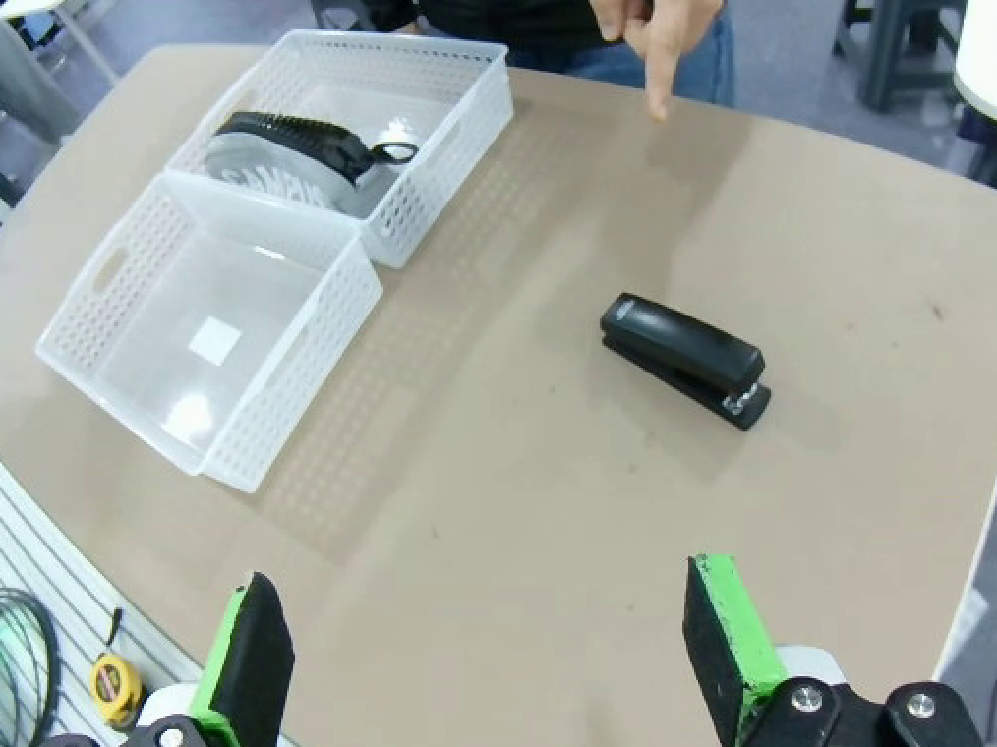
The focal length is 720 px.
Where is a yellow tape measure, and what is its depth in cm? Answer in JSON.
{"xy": [115, 681], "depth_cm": 57.5}
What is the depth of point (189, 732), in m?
0.092
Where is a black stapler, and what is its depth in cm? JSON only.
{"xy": [701, 358], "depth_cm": 41.9}
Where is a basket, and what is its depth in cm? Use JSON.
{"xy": [433, 93], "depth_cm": 63.5}
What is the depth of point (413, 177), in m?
0.519
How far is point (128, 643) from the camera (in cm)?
63.0
